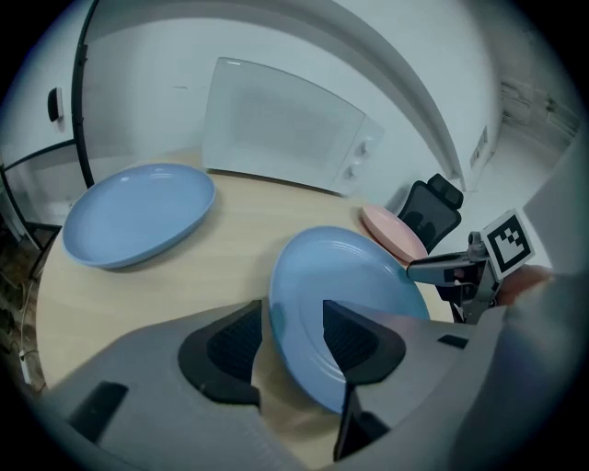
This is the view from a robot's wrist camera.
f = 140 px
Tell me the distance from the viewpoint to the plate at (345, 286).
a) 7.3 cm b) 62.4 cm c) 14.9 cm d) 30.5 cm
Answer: c
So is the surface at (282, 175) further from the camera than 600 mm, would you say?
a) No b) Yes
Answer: a
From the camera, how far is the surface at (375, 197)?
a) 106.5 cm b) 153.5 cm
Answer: a
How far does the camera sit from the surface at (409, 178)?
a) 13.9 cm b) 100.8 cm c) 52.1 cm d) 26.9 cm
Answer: b
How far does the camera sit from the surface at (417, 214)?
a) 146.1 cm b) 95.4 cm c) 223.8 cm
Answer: b
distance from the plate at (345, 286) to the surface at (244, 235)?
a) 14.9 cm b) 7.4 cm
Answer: a
